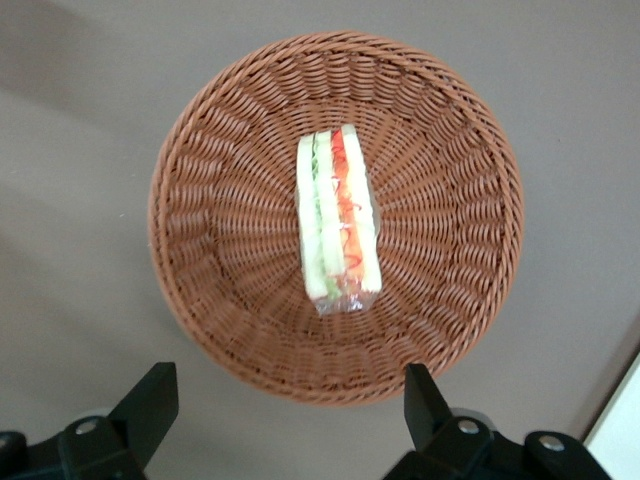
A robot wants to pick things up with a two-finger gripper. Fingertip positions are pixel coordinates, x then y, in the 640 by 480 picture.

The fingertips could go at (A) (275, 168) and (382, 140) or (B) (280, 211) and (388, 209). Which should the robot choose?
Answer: B

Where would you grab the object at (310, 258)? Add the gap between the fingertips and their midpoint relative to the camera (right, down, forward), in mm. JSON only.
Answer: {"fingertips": [[283, 219], [385, 210]], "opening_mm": 74, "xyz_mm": [8, -22, 284]}

